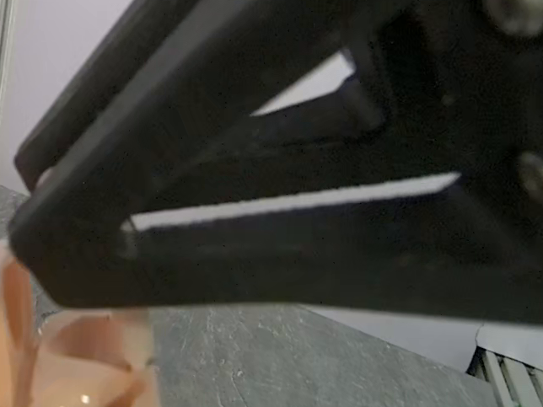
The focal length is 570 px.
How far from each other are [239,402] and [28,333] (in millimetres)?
476

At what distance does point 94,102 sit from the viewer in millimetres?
81

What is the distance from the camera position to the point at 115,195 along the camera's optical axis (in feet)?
0.225

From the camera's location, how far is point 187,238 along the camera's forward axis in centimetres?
7.8

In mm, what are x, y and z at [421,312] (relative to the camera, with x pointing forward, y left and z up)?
(81, -16, -12)

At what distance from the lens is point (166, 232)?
78 millimetres

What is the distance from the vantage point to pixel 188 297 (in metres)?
0.079

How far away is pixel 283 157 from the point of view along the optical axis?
98 mm

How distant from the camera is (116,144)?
2.55 inches

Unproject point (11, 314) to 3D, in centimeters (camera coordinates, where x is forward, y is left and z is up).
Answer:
(7.9, 3.8, -1.6)

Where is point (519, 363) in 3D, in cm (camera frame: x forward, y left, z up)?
(80.3, -26.2, -16.7)

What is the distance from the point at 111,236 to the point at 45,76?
81.7 cm

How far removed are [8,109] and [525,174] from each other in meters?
0.878

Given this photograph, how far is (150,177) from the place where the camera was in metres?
0.068

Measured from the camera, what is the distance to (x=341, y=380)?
632 millimetres

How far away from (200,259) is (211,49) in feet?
0.091
